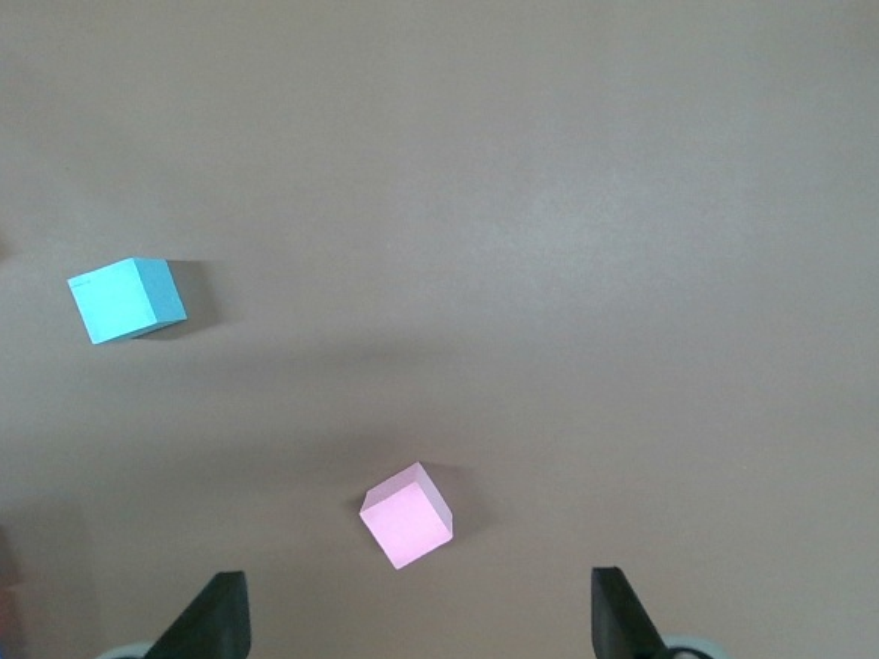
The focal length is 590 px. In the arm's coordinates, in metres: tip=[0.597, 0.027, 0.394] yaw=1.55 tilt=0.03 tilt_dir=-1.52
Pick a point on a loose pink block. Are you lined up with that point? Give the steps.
Loose pink block: pixel (409, 516)
Where the gripper would land: (459, 377)
Offset right in the picture ~ -0.043 m
Offset up in the picture ~ -0.112 m
Picture right, in the arm's axes = (cos(yaw), sin(yaw)) = (cos(1.55), sin(1.55)) = (0.021, 1.000)
Picture up, in the arm's axes = (-sin(yaw), cos(yaw)) = (-1.000, 0.021)
Move = offset right * picture right + offset up * picture up = -0.043 * (0.021, 1.000) + (-0.112) * (-1.000, 0.021) = (0.111, -0.045) m
New position = tip + move = (0.597, 0.027) + (0.111, -0.045) = (0.708, -0.018) m
Distance to move = sqrt(0.111**2 + (-0.045)**2) = 0.120 m
Lined up (within 0.02 m)? 0.120 >= 0.02, so no
